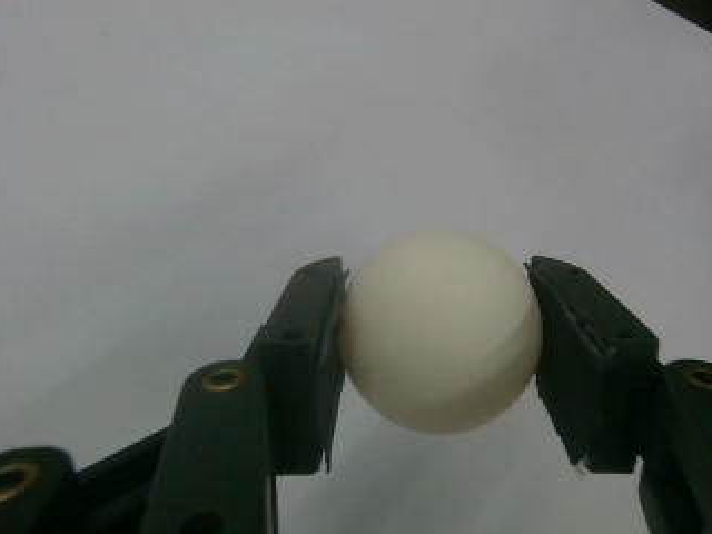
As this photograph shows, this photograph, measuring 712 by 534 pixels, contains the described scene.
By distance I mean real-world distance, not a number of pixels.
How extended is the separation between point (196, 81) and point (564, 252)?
0.20m

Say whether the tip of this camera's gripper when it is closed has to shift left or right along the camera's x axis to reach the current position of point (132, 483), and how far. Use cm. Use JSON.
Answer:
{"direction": "left", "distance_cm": 4.7}

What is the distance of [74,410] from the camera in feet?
0.50

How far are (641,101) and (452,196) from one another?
0.580 feet

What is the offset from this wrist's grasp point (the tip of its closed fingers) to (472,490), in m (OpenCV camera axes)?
(0.020, 0.065, 0.041)

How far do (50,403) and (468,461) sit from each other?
13.3 centimetres

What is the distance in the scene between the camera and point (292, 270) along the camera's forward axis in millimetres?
192

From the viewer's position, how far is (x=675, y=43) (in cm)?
35.9

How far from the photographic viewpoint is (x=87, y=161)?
0.21m

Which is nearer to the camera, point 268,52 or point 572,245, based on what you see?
point 572,245

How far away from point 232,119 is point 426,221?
0.347ft

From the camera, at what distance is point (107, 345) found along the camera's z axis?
166mm

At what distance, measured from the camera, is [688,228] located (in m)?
0.24

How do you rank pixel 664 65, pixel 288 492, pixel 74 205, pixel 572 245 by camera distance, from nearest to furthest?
pixel 288 492 → pixel 74 205 → pixel 572 245 → pixel 664 65

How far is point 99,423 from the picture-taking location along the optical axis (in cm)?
15.1

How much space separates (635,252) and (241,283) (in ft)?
0.60

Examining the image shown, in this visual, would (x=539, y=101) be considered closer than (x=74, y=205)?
No

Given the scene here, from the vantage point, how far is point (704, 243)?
0.773 feet

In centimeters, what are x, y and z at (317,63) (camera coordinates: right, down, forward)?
(-2.1, -11.4, 27.3)

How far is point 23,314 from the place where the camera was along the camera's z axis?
16.8cm

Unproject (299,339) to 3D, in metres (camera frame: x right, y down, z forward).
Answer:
(-0.008, 0.011, 0.075)

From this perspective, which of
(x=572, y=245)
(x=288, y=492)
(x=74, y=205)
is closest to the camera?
(x=288, y=492)

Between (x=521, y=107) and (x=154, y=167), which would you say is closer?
(x=154, y=167)

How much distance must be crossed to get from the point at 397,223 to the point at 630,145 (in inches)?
6.49

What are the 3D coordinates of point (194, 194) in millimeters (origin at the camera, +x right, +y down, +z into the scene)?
(-67, -30, 208)

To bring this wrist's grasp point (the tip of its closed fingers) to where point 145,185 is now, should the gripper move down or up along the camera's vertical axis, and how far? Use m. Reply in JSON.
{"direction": "up", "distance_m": 0.041}

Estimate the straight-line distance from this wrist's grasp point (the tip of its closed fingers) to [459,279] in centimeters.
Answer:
4.4
